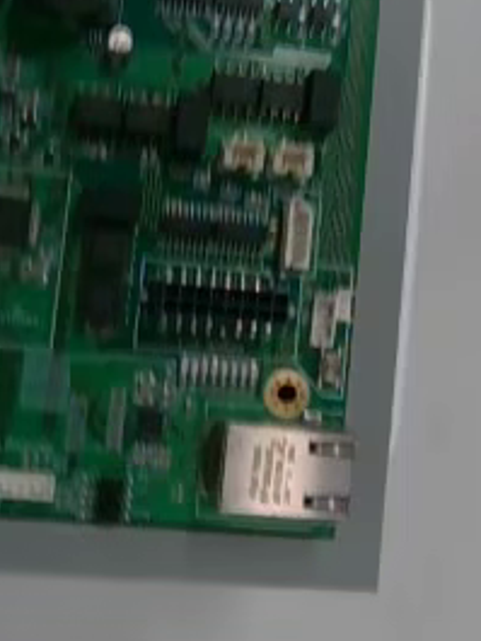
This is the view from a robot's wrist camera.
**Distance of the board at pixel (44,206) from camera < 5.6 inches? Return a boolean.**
False

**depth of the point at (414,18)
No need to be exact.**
Roughly 20 centimetres.

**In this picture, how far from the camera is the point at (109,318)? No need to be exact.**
Roughly 19 centimetres.

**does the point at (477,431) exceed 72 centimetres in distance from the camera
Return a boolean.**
False

